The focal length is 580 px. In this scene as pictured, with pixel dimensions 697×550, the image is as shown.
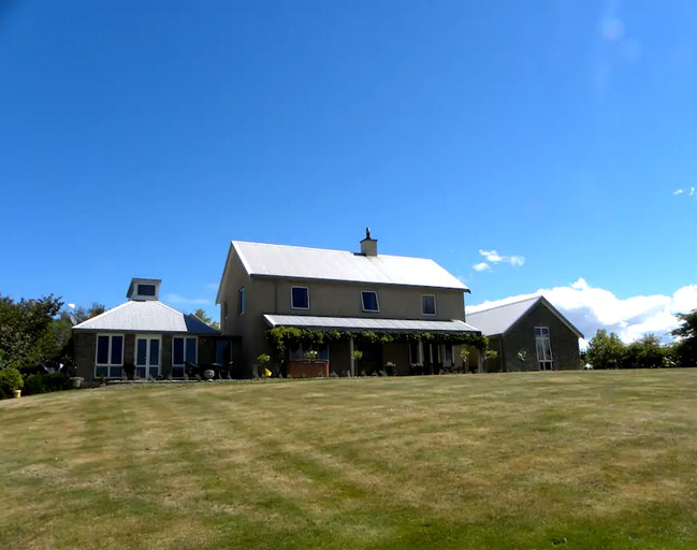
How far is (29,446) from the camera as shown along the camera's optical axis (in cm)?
1134

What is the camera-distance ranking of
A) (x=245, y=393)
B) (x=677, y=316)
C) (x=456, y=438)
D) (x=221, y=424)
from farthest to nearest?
(x=677, y=316) > (x=245, y=393) > (x=221, y=424) > (x=456, y=438)

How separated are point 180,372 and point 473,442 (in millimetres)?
24527

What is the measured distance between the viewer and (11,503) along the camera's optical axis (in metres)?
7.66

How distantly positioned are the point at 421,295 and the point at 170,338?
15823 mm

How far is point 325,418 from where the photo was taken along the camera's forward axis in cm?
1237

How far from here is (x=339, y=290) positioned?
3494 cm

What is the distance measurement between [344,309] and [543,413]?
24.1 metres

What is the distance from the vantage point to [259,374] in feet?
101

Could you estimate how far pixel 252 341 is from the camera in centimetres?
3228

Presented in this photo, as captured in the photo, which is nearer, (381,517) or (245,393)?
(381,517)

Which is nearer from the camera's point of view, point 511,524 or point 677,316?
point 511,524

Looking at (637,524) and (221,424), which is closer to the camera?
(637,524)

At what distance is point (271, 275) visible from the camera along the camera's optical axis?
32625mm

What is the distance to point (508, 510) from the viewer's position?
6363mm

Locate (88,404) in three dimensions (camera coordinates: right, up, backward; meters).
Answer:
(-7.92, -3.94, -17.69)

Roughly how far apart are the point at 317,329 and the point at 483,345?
1086cm

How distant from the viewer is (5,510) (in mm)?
7355

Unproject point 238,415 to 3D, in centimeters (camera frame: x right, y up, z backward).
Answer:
(-257, -328, -1361)

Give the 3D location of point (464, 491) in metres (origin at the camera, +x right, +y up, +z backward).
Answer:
(1.40, -2.62, -7.02)

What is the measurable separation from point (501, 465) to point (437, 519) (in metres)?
1.93

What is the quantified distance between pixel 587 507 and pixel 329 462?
3.79 meters

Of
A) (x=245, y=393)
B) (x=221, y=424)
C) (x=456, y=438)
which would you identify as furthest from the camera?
(x=245, y=393)
